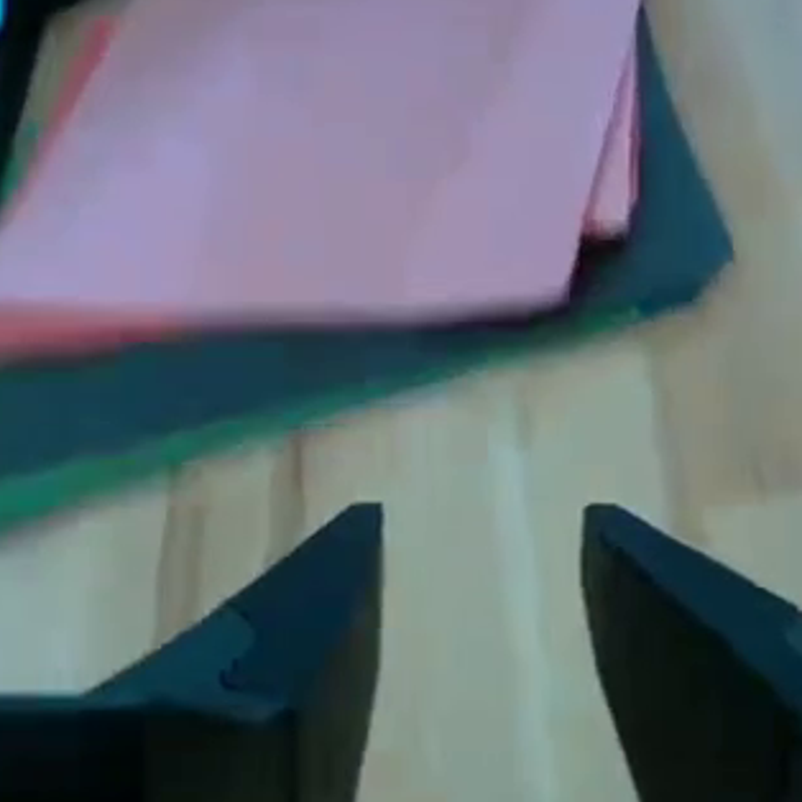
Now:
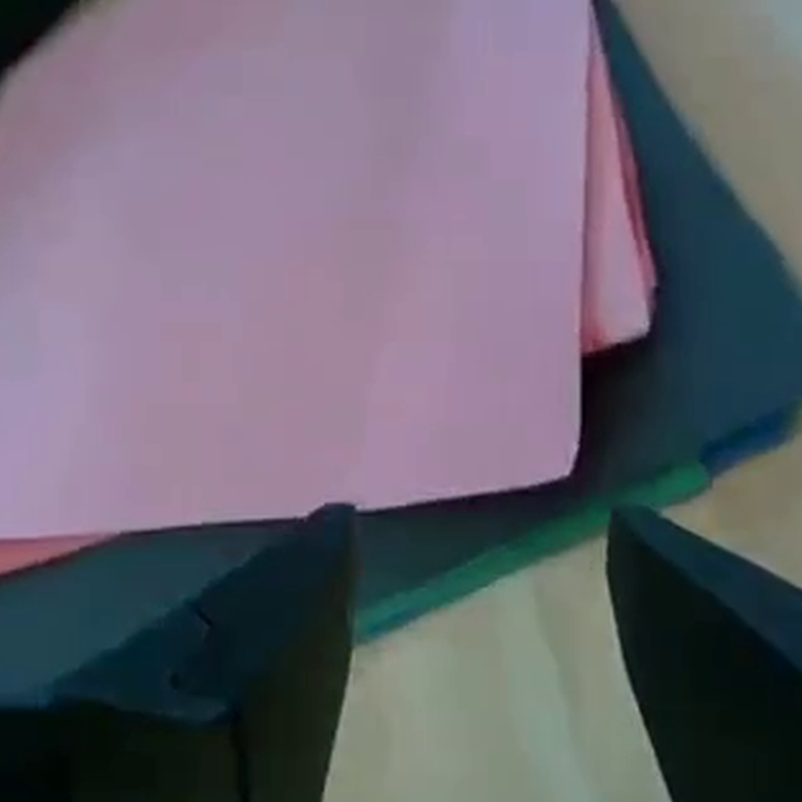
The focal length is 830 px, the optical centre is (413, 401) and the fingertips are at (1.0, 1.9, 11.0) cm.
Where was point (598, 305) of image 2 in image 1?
[597, 210]
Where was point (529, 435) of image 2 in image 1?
[529, 273]
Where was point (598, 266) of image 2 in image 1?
[603, 186]
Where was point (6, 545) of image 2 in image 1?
[92, 309]
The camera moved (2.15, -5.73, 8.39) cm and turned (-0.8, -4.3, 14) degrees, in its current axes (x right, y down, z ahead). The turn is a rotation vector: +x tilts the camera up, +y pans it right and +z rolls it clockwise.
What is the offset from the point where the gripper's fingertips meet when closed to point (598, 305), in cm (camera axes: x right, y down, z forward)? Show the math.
Match in image 1: (597, 210)
Lens distortion: small
Corrected for the turn = (597, 210) rotated by (0.8, 4.3, -14) degrees = (609, 147)
Disparity in y = 147 − 305 = -158 px
Pixels from centre = 147 − 401 = -254 px
Depth = (focal length × move down − pixels from centre × move ahead) / disparity = (830 × (-5.73) − (-254) × 8.39) / (-158) = (-4755.9 − (-2131.06)) / (-158) = -2624.84 / (-158) = 16.6 cm
Right of the camera = (x − centre x) × depth / focal length = (598 − 413) × 16.6 / 830 = 3.7 cm
Down from the camera = (y − centre y) × depth / focal length = (305 − 401) × 16.6 / 830 = -1.9 cm
Offset = (right, down, depth) − fingertips = (3.7, -1.9, 16.6) − (1.0, 1.9, 11.0) = (2.7, -3.8, 5.6) cm
Would the fingertips close on that exact spot? no
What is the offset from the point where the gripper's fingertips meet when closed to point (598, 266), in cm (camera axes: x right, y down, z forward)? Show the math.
Match in image 1: (603, 186)
Lens distortion: small
Corrected for the turn = (603, 186) rotated by (0.8, 4.3, -14) degrees = (609, 122)
Disparity in y = 122 − 266 = -144 px
Pixels from centre = 122 − 401 = -279 px
Depth = (focal length × move down − pixels from centre × move ahead) / disparity = (830 × (-5.73) − (-279) × 8.39) / (-144) = (-4755.9 − (-2340.81)) / (-144) = -2415.09 / (-144) = 16.8 cm
Right of the camera = (x − centre x) × depth / focal length = (598 − 413) × 16.8 / 830 = 3.7 cm
Down from the camera = (y − centre y) × depth / focal length = (266 − 401) × 16.8 / 830 = -2.7 cm
Offset = (right, down, depth) − fingertips = (3.7, -2.7, 16.8) − (1.0, 1.9, 11.0) = (2.7, -4.6, 5.8) cm
Would the fingertips close on that exact spot? no
